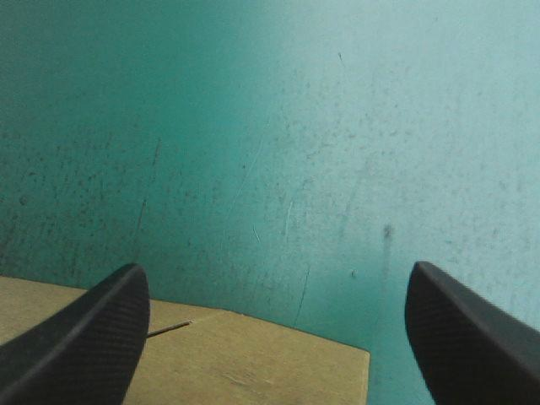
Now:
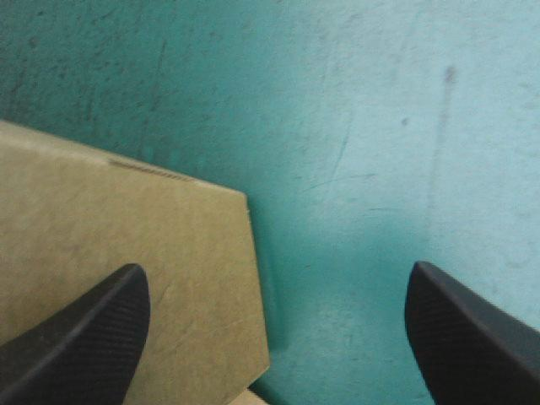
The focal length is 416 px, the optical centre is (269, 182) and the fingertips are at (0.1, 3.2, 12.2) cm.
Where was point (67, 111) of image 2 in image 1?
[53, 266]
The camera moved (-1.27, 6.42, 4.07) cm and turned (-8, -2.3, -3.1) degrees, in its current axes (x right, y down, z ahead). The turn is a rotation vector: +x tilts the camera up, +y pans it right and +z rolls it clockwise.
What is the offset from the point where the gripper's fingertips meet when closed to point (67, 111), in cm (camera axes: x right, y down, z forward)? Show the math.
Same point in image 1: (53, 266)
Lens distortion: small
Without the rotation = (53, 266) rotated by (8, 2.3, 3.1) degrees = (75, 195)
Parallax in y = 195 - 111 = 84 px
Pixels from centre = 195 - 182 = 13 px
Depth = (focal length · move down - pixels from centre · move ahead) / parallax = (416 · 6.42 - 13 · 4.07) / 84 = (2670.72 - 52.91) / 84 = 2617.81 / 84 = 31.2 cm
Right of the camera ≈ -14.9 cm
Down from the camera ≈ -5.3 cm
From the fingertips = (right, down, depth) - fingertips = (-14.9, -5.3, 31.2) - (0.1, 3.2, 12.2) = (-15.0, -8.5, 19.0) cm
Between the fingers? no
